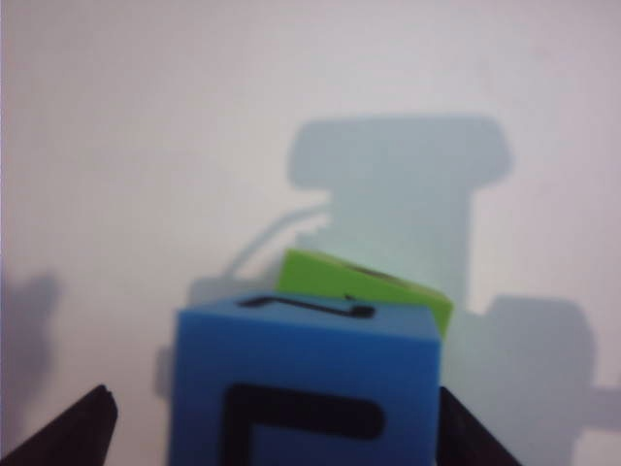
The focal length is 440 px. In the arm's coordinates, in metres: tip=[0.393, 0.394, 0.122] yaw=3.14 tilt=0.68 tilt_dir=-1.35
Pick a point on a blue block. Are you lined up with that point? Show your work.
Blue block: at (302, 389)
Where the gripper would land if lowered straight down: (274, 403)
Error right in the picture ≈ 0.009 m
Error up in the picture ≈ 0.006 m
Picture right, in the arm's axes = (cos(yaw), sin(yaw)) = (cos(3.14), sin(3.14)) = (-1.000, 0.002)
Picture up, in the arm's axes = (-sin(yaw), cos(yaw)) = (-0.002, -1.000)
Move = error right * picture right + error up * picture up = 0.009 * (-1.000, 0.002) + 0.006 * (-0.002, -1.000) = (-0.009, -0.006) m
New position = tip + move = (0.393, 0.394) + (-0.009, -0.006) = (0.384, 0.388) m
Distance to move = sqrt((-0.009)^2 + (-0.006)^2) = 0.011 m
Lined up (within 0.02 m)? 0.011 < 0.02, so yes
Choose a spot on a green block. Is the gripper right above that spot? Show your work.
Green block: at (369, 285)
Where the gripper would land if lowered straight down: (274, 403)
Error right in the picture ≈ 0.017 m
Error up in the picture ≈ 0.025 m
Picture right, in the arm's axes = (cos(yaw), sin(yaw)) = (cos(3.14), sin(3.14)) = (-1.000, 0.002)
Picture up, in the arm's axes = (-sin(yaw), cos(yaw)) = (-0.002, -1.000)
Move = error right * picture right + error up * picture up = 0.017 * (-1.000, 0.002) + 0.025 * (-0.002, -1.000) = (-0.017, -0.025) m
New position = tip + move = (0.393, 0.394) + (-0.017, -0.025) = (0.376, 0.369) m
Distance to move = sqrt((-0.017)^2 + (-0.025)^2) = 0.030 m
Lined up (within 0.02 m)? 0.030 >= 0.02, so no
